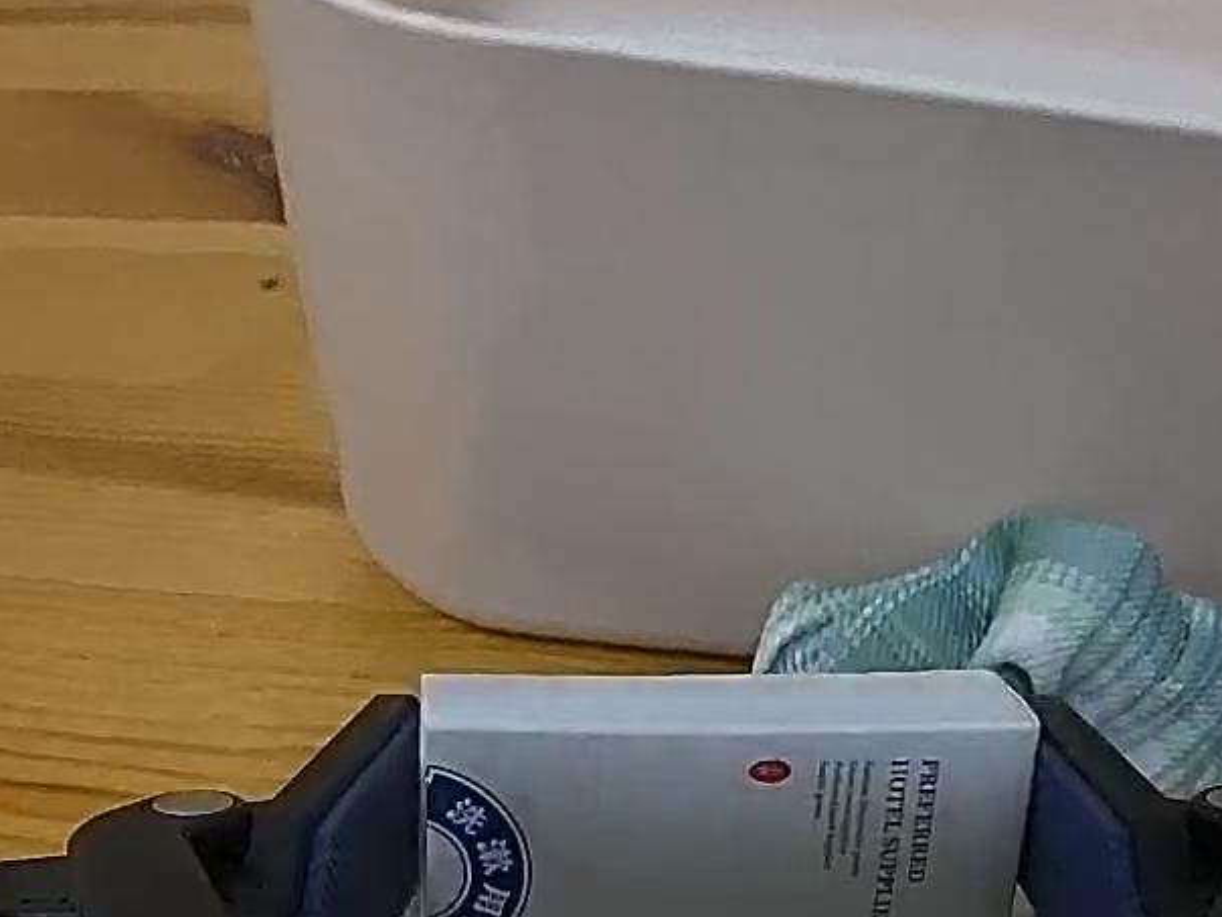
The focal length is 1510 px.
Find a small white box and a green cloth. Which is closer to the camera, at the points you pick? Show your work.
Small white box: at (620, 837), depth ≈ 12.1 cm
Green cloth: at (1069, 600), depth ≈ 17.5 cm
Compare the depths: 12.1 < 17.5
Answer: small white box
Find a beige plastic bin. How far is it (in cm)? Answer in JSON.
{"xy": [1170, 189], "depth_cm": 15.2}
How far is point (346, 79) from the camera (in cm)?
15.6
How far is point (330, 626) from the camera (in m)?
0.24
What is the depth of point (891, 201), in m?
0.16
